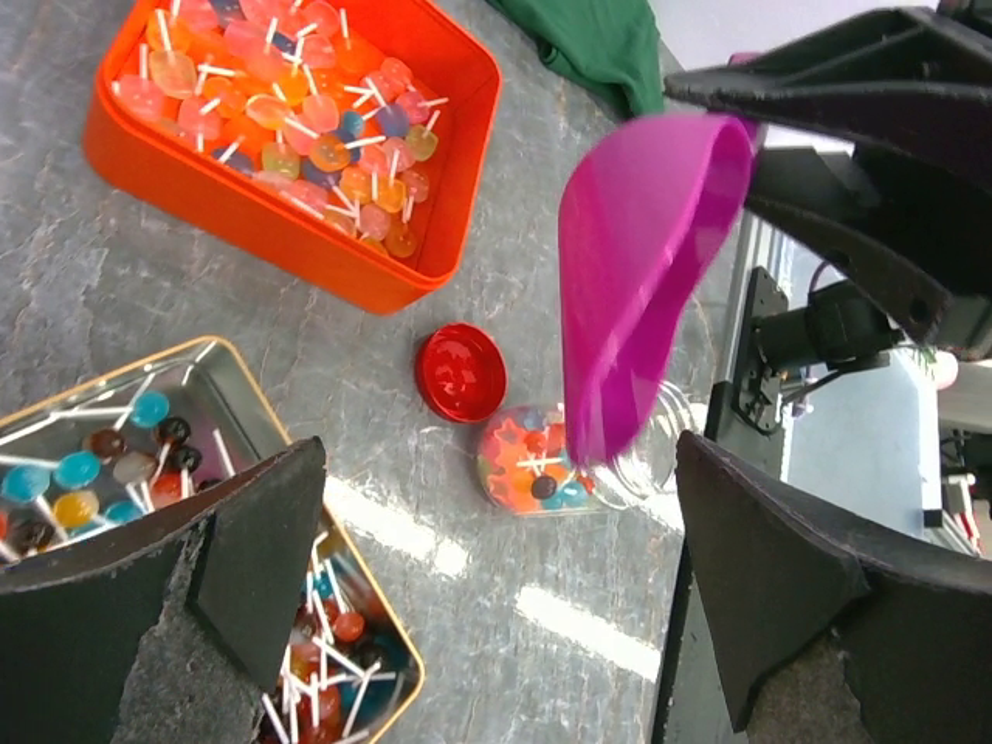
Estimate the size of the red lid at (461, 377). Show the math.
Real size ≈ 6.4 cm
Endpoints: (461, 324), (461, 422)
Apparent size = 422 - 324 = 98 px
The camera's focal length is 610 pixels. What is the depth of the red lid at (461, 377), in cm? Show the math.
Depth = focal length · real size / apparent size = 610 · 6.4 / 98 = 39.8 cm
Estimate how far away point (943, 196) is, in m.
0.19
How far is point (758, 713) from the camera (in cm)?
10.1
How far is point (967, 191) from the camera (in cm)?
17.7
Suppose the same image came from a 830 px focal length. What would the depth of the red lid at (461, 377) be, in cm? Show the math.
Depth = focal length · real size / apparent size = 830 · 6.4 / 98 = 54.2 cm
